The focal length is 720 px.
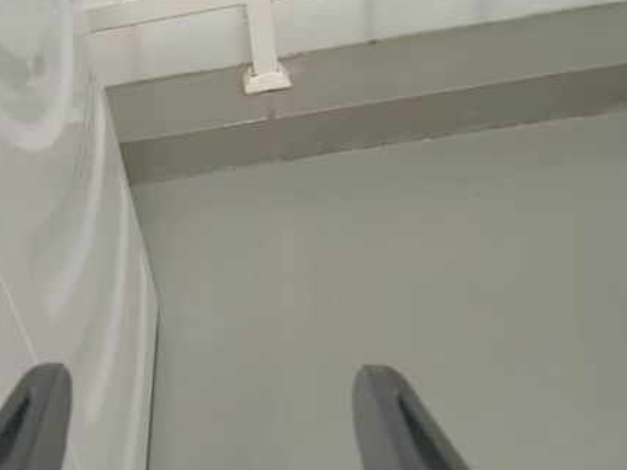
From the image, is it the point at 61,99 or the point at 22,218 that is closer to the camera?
the point at 22,218

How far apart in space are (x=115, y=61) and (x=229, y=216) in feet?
1.496

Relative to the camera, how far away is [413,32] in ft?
4.772

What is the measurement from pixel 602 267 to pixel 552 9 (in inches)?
29.02

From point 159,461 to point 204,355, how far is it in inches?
6.35

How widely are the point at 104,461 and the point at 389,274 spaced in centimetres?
49.8

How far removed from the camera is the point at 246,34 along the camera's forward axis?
133.4cm

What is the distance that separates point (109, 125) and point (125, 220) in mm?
97

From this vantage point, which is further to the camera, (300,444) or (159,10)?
(159,10)

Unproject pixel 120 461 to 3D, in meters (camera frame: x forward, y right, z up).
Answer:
(0.540, -0.154, -0.181)

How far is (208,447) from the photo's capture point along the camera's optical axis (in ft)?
2.231

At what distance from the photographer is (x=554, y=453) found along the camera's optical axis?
65.9 centimetres

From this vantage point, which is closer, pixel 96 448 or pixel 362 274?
pixel 96 448

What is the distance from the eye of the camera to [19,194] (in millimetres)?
400

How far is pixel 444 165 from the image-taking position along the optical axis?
114.4 centimetres

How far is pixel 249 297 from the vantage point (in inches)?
35.07

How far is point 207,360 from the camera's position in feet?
2.608

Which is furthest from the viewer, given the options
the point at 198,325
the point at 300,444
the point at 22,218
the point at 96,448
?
the point at 198,325

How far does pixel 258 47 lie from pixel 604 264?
0.648m

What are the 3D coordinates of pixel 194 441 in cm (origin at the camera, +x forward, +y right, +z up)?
(68.8, -11.9, -20.6)

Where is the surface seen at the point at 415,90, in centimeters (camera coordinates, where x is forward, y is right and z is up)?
(121.1, 15.2, 22.3)

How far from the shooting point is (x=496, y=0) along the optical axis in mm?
1450

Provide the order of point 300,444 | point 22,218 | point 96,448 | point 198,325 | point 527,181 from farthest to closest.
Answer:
point 527,181, point 198,325, point 300,444, point 96,448, point 22,218
